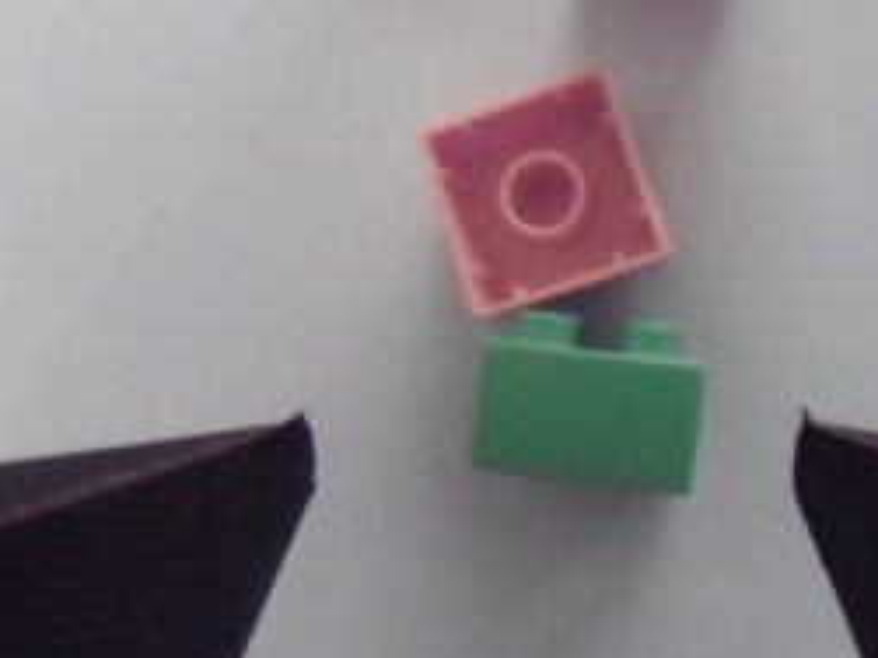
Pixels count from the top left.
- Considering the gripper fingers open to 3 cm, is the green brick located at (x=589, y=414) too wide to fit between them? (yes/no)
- No
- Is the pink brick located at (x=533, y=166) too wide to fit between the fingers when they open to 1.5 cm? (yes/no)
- Yes
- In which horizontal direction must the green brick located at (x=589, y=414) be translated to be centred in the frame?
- Left
